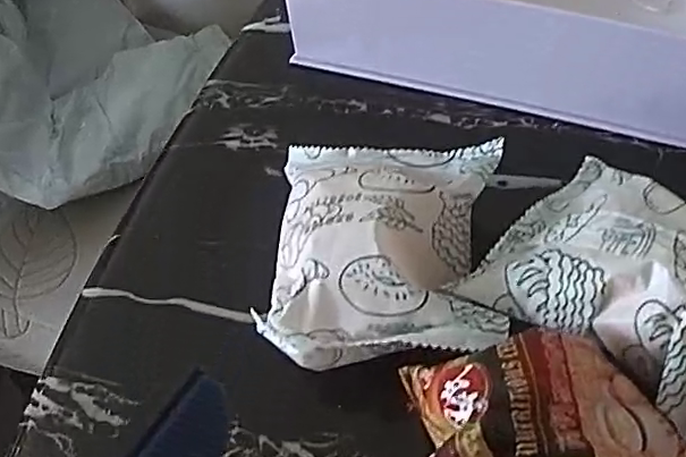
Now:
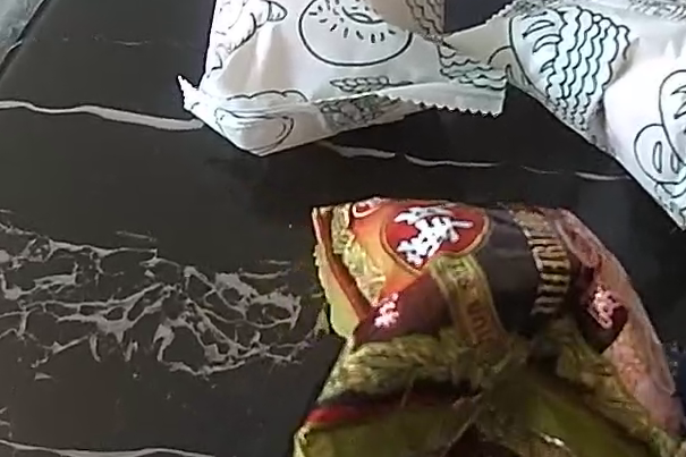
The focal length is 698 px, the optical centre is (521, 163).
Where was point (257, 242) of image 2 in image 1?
[315, 418]
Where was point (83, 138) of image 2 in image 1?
[177, 327]
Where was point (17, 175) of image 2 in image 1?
[125, 354]
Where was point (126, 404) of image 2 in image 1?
out of view
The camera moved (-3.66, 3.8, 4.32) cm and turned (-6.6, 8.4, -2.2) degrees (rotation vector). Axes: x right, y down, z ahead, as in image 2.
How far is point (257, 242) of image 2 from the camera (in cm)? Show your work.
Match in image 1: (315, 418)
Lens distortion: too large to triangulate
Depth ≈ 17.3 cm
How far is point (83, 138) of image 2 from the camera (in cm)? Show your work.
Match in image 1: (177, 327)
Lens distortion: too large to triangulate
Depth ≈ 18.1 cm
